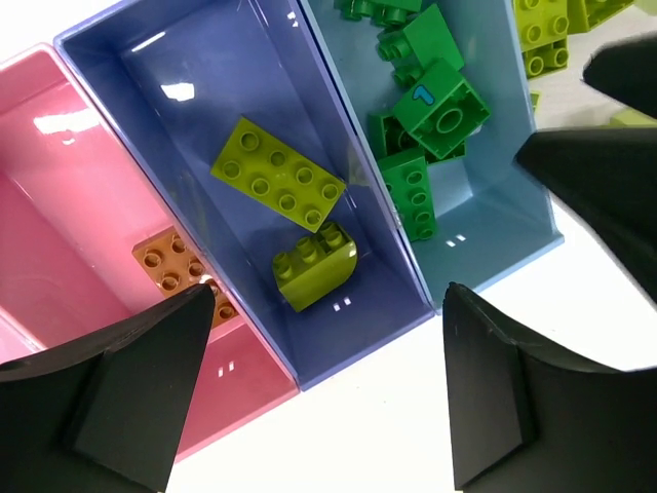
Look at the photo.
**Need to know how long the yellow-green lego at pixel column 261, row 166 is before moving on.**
6.2cm

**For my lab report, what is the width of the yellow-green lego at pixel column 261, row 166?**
3.1cm

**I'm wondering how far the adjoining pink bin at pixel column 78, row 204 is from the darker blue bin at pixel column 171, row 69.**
8.2cm

